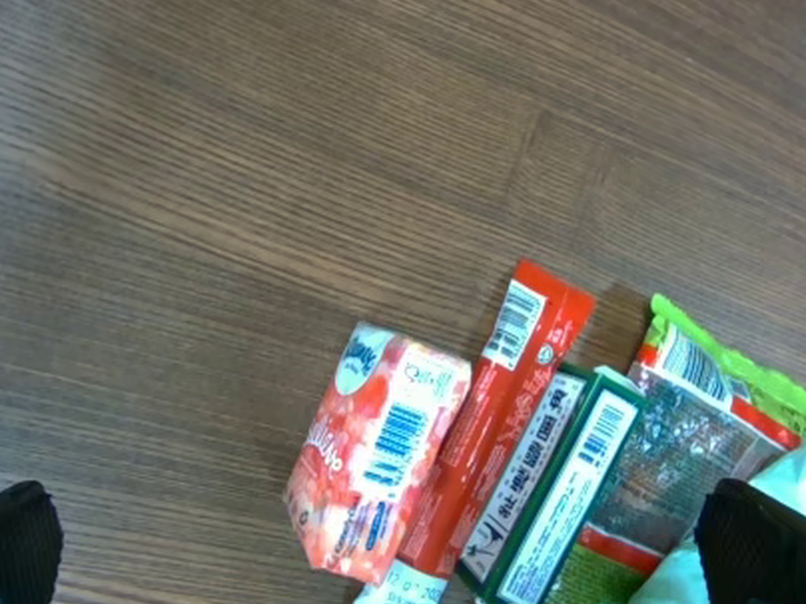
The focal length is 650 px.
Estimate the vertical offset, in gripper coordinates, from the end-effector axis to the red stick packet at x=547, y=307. down: 46 millimeters
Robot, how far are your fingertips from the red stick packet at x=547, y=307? approximately 173 millimeters
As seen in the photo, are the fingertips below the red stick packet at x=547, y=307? yes
